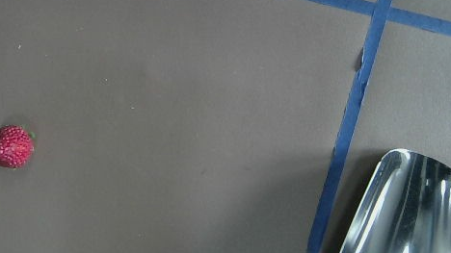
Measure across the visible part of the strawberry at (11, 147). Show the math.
Physical size ≈ 3.1 cm
Edge pixels: (11, 125), (11, 167)
Size in the image = 167 − 125 = 42 px
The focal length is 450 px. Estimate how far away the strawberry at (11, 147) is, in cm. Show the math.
Distance = focal length × physical size ÷ size in the image = 450 × 3.1 ÷ 42 = 33.2 cm
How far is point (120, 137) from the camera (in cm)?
34.3
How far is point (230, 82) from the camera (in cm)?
33.4
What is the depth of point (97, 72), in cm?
34.5
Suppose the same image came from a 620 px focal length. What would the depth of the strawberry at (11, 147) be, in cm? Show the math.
Distance = focal length × physical size ÷ size in the image = 620 × 3.1 ÷ 42 = 45.8 cm
